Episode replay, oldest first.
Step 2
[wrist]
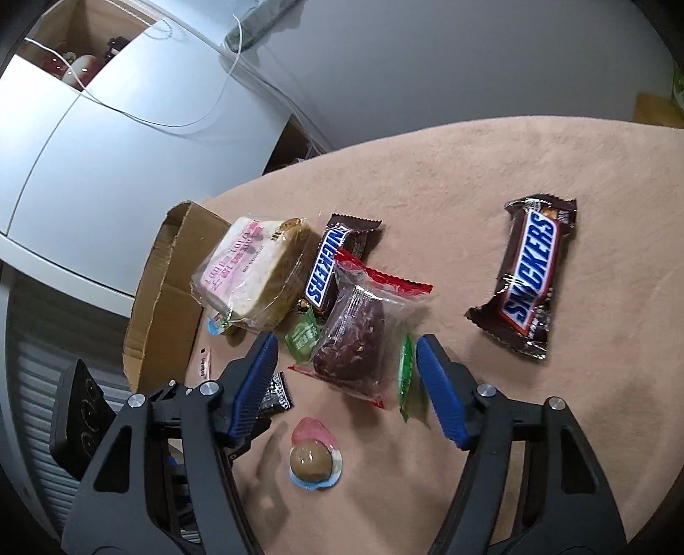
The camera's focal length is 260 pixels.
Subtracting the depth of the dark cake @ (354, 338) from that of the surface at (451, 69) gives 29.3 cm.
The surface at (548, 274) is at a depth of 8.7 cm.
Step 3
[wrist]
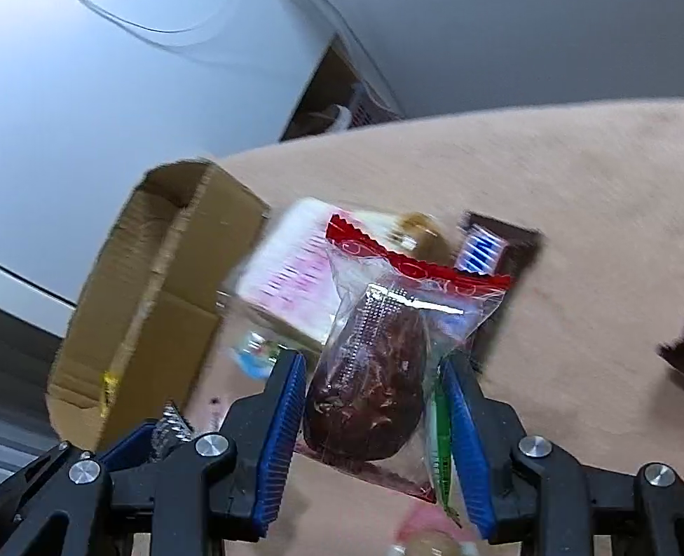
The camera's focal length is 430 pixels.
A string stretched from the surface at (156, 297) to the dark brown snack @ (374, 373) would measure 21.6 cm.
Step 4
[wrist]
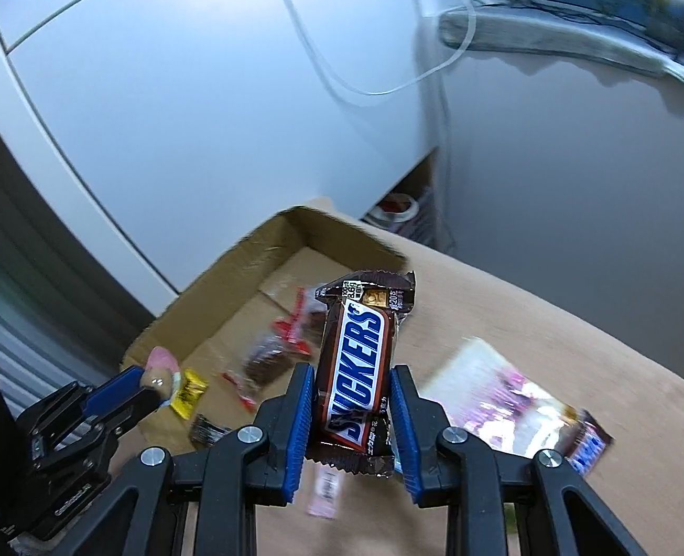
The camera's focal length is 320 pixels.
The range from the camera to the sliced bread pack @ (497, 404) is 18.7 cm.
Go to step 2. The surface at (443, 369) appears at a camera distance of 8.5 cm.
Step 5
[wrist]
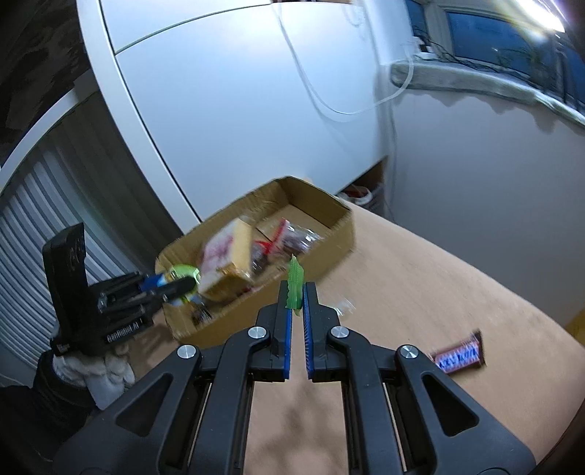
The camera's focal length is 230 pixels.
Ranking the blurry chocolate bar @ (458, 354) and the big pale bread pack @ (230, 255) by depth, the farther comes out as the big pale bread pack.
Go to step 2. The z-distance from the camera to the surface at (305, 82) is 56.1 cm.
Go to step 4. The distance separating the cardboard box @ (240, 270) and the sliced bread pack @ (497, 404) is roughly 27.9 cm.
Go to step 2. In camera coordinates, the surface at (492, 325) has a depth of 10.0 cm.
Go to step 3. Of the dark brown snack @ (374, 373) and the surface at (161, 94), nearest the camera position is the dark brown snack @ (374, 373).
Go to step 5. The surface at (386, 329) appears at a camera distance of 21.0 cm.
